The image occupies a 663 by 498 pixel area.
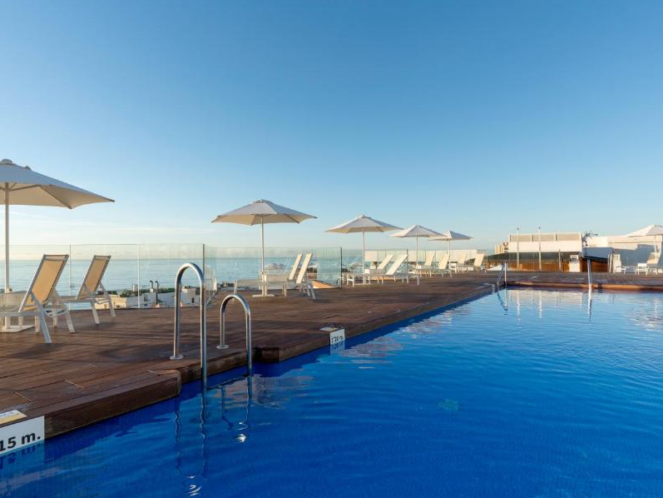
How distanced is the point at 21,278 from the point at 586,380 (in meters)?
9.27

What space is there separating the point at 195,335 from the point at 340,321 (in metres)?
2.04

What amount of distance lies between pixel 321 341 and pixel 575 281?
12105mm

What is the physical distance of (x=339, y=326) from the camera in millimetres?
5265

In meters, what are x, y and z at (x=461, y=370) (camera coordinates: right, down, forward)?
(1.27, 1.20, 4.05)

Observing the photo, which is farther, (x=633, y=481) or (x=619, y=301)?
(x=619, y=301)

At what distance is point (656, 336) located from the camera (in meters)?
5.74

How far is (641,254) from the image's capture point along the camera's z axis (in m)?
23.5

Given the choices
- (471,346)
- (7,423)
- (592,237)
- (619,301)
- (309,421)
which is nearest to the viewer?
(7,423)

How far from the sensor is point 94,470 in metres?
2.03

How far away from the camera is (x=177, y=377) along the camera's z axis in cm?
305

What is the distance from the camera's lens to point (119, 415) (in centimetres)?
260

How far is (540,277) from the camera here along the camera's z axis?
51.9 ft

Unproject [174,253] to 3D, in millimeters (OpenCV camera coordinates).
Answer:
(-3946, 119, 9862)

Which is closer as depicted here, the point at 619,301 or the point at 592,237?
the point at 619,301

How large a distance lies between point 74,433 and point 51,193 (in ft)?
14.3

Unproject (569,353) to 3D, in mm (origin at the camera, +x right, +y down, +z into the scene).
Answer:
(2692, 1192, 4739)

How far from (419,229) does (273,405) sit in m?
14.1

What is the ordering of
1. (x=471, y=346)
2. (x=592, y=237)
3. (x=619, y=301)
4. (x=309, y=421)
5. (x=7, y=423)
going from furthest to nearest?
(x=592, y=237)
(x=619, y=301)
(x=471, y=346)
(x=309, y=421)
(x=7, y=423)

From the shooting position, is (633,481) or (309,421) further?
(309,421)

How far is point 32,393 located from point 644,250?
2853 cm

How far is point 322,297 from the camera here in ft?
29.6

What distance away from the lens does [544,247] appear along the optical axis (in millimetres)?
24161
